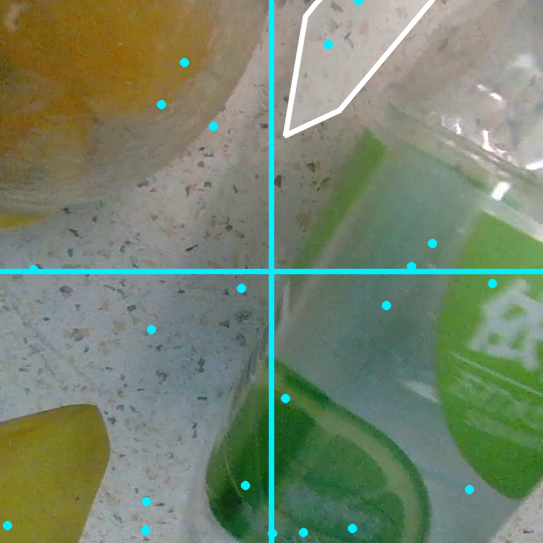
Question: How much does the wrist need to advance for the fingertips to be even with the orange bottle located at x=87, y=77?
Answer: 0.006 m.

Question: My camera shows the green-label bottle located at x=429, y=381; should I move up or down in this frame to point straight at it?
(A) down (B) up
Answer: B

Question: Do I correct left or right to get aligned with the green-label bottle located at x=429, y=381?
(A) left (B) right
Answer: B

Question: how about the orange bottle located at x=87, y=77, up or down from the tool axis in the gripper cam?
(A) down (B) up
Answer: B

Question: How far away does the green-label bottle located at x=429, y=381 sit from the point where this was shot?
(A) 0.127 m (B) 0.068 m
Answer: B

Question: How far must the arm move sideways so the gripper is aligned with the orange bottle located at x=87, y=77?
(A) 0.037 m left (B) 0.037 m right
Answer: A

